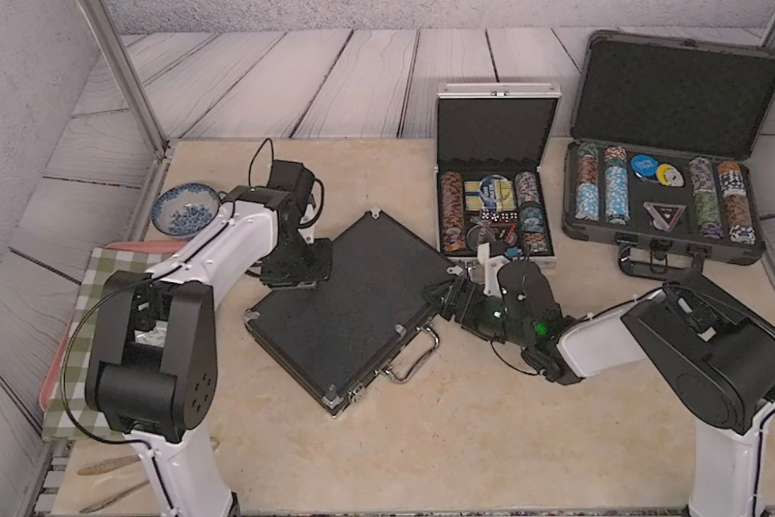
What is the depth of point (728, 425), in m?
0.51
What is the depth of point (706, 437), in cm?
57.3
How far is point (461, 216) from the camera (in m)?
1.07
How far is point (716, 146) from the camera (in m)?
1.10
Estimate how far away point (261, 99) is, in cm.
119.9
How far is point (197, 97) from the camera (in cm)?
118.8
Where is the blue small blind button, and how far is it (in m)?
(645, 166), 1.109 m
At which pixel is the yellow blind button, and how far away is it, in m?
(666, 174), 1.103 m
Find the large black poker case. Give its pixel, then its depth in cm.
(664, 153), 112.6 cm
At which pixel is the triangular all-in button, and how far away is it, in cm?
(665, 216), 104.9 cm
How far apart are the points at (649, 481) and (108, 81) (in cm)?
110.9
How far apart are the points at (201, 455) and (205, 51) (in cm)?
75.5
